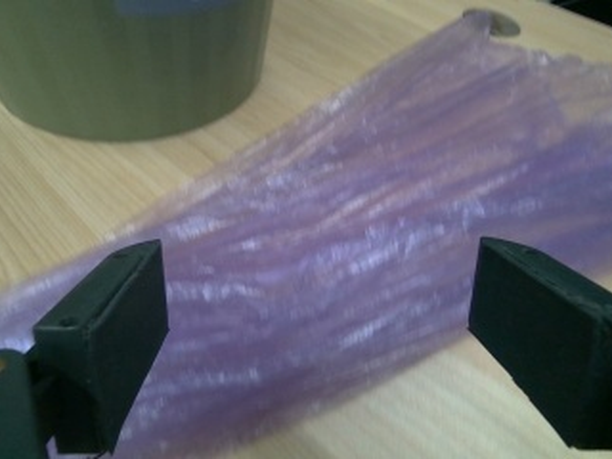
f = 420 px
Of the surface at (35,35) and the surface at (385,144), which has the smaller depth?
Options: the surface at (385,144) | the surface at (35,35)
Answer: the surface at (35,35)
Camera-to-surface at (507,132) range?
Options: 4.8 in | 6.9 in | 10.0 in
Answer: 10.0 in
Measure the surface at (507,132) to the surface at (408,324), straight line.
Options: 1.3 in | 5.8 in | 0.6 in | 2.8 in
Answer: 5.8 in
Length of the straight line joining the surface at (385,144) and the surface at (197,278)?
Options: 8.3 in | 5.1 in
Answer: 5.1 in
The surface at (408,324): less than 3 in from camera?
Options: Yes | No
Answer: No
